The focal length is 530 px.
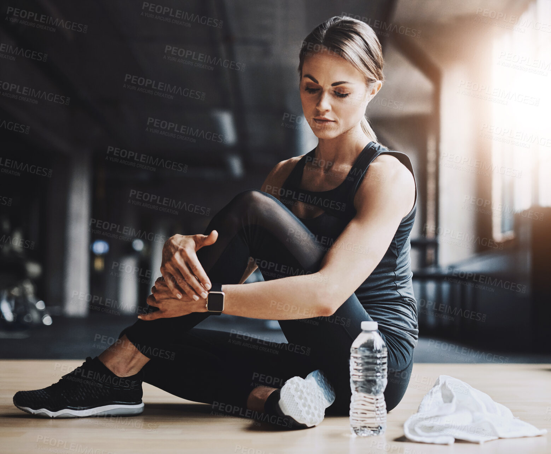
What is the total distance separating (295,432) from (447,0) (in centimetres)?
444

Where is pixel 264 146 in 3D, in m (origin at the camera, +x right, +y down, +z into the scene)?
(-0.21, -1.51, 9.86)

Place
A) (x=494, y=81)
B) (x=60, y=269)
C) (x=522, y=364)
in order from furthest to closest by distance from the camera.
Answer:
1. (x=60, y=269)
2. (x=494, y=81)
3. (x=522, y=364)

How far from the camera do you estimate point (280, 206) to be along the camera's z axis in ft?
4.25

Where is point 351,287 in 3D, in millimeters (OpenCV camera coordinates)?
(174, 139, 1222)

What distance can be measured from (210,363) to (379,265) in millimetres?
555

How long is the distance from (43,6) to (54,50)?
3.34ft

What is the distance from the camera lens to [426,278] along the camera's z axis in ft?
18.9

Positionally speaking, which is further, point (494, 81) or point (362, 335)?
point (494, 81)

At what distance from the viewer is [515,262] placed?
175 inches

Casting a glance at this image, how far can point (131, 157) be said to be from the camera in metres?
10.3

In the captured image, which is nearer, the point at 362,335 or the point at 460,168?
the point at 362,335

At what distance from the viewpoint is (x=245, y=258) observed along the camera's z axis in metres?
1.31

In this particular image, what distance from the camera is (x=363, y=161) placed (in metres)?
1.41

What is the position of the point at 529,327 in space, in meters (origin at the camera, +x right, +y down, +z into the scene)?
(2.02, 0.80, 4.20)

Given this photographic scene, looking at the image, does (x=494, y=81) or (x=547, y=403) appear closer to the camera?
(x=547, y=403)

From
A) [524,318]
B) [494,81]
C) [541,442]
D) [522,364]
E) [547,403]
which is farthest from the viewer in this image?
[494,81]

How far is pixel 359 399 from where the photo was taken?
53.5 inches

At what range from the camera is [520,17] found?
4.61m

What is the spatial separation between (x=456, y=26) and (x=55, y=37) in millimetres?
3981

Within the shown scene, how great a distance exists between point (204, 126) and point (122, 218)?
3.67 meters

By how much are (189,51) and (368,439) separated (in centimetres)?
521

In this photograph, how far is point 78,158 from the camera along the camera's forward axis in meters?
8.91
